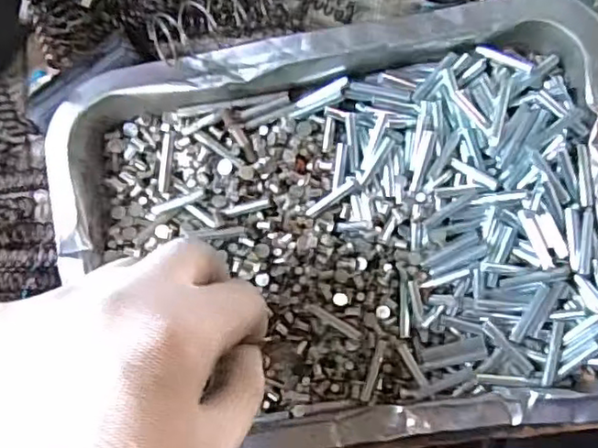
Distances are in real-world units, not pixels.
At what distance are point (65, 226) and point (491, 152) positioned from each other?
200mm

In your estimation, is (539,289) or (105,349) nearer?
(105,349)

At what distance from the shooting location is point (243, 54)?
288mm

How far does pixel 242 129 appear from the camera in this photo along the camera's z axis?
0.982ft

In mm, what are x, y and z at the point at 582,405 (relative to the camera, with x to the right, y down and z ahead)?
(115, 73, 236)

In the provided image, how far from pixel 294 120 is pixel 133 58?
82 mm

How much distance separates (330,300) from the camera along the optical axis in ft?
0.933

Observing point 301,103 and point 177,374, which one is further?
point 301,103

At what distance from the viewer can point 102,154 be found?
31.5cm

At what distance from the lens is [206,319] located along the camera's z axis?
212mm

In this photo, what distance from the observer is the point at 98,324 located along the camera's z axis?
0.662 ft

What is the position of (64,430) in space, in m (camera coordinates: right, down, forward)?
(-0.071, 0.063, 0.191)

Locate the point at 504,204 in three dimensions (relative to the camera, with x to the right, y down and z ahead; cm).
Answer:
(9.2, -0.9, 26.6)

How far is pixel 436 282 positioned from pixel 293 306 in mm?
69

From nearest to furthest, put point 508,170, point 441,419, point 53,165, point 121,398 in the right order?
point 121,398, point 441,419, point 508,170, point 53,165

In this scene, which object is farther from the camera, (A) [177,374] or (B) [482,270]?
(B) [482,270]

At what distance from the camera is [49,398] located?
197 millimetres

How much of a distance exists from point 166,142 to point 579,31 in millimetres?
195

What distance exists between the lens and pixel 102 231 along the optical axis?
1.012ft

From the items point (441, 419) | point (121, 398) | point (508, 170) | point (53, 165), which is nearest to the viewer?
point (121, 398)

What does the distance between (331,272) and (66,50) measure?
0.590 feet

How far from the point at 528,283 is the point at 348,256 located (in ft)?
0.269

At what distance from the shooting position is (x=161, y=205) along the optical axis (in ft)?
1.015
